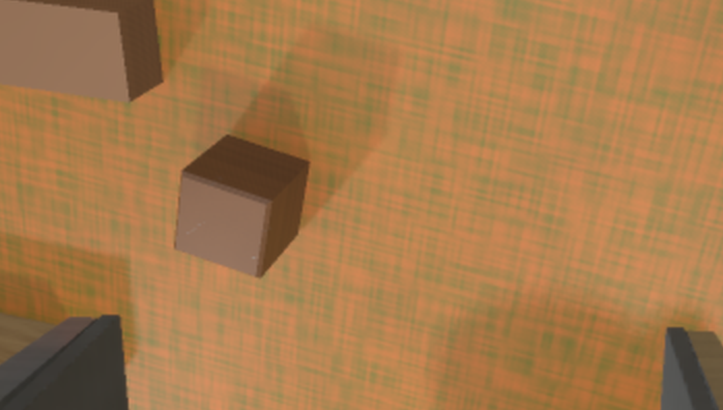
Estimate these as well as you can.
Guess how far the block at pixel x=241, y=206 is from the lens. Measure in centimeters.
26.0
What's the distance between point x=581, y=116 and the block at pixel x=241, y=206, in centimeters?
10.1
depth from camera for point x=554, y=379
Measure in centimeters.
28.6
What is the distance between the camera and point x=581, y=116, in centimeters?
23.8
